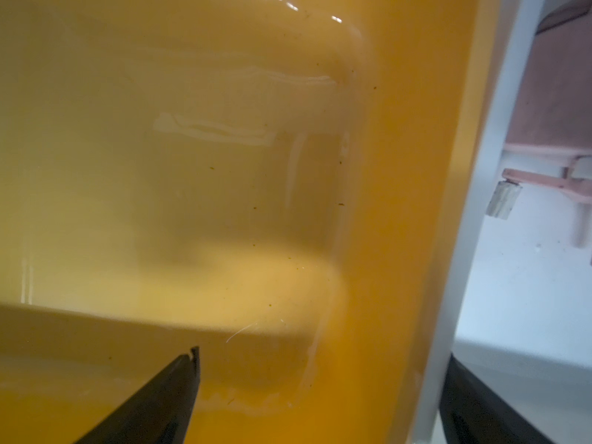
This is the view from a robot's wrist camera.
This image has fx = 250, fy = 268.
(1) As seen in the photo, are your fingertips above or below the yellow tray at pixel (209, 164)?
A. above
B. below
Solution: B
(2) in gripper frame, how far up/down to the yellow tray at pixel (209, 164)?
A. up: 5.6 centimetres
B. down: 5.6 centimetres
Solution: A
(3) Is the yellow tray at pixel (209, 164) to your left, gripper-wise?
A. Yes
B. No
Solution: A
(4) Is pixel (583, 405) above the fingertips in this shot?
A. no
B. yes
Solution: A
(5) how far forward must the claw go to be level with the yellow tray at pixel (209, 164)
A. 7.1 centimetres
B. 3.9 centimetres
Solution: A
